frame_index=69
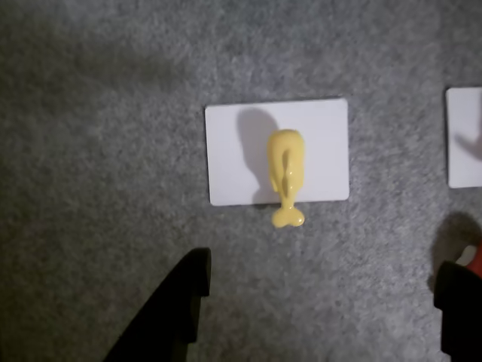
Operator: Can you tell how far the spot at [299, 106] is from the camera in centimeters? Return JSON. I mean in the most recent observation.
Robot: {"result_cm": 23.9}
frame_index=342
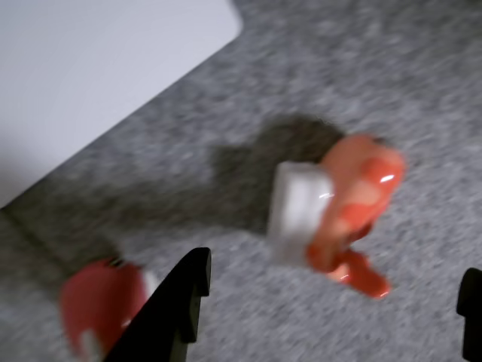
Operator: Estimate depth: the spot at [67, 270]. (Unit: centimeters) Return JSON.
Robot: {"result_cm": 13.4}
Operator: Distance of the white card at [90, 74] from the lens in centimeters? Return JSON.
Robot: {"result_cm": 10.5}
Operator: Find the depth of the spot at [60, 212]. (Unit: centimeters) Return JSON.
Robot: {"result_cm": 12.2}
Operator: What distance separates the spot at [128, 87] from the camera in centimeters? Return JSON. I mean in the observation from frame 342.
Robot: {"result_cm": 10.9}
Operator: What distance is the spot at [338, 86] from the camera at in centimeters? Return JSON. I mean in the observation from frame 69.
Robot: {"result_cm": 23.8}
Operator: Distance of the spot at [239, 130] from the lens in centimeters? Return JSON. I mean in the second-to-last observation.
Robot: {"result_cm": 24.4}
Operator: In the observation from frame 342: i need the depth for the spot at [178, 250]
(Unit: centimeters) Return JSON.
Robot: {"result_cm": 13.9}
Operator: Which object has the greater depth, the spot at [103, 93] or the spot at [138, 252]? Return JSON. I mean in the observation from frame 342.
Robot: {"result": "spot at [138, 252]"}
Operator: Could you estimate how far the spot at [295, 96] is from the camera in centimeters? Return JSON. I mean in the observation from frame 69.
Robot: {"result_cm": 24.0}
